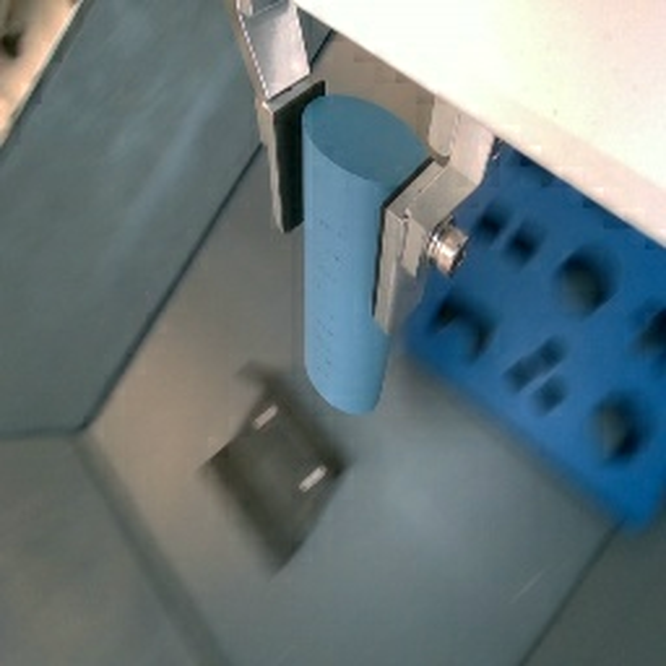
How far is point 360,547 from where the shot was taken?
1.403ft

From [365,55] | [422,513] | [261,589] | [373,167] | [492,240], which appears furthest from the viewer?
[365,55]

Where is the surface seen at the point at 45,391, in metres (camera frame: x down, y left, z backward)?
(0.056, 0.356, -0.511)

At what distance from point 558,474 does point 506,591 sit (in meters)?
0.10

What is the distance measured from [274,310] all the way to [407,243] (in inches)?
15.33

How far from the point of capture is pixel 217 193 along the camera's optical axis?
515mm

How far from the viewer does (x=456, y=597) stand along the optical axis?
397 millimetres

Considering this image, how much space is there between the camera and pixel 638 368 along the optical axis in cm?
33.6

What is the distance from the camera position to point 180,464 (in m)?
0.50

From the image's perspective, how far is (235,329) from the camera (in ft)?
1.64

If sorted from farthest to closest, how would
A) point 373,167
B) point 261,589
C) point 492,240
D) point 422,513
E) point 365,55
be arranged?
point 365,55 → point 261,589 → point 422,513 → point 492,240 → point 373,167

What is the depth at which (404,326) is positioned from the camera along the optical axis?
395 mm

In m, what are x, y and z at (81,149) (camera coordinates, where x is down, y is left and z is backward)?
(-0.156, 0.277, -0.458)

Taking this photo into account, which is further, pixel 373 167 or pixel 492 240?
pixel 492 240

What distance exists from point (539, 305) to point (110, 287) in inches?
18.97

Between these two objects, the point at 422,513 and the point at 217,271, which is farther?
the point at 217,271

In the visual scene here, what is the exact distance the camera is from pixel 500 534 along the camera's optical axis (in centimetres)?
39.3

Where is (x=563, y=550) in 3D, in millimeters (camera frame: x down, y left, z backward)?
(153, -223, -377)

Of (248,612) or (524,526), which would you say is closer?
(524,526)

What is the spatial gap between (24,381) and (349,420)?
0.41m

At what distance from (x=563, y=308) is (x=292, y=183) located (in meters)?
0.31

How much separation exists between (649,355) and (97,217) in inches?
22.50

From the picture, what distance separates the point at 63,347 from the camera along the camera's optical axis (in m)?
0.51
